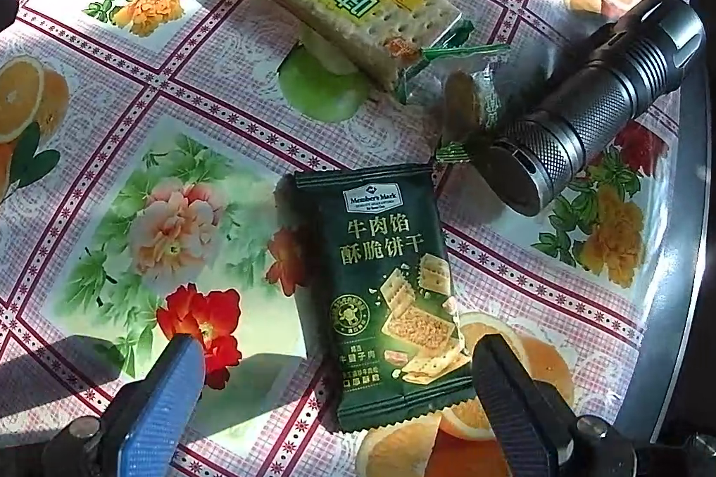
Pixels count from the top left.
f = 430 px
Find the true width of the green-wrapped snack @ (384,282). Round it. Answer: 2 in
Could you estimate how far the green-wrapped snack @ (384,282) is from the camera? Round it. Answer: 6 in
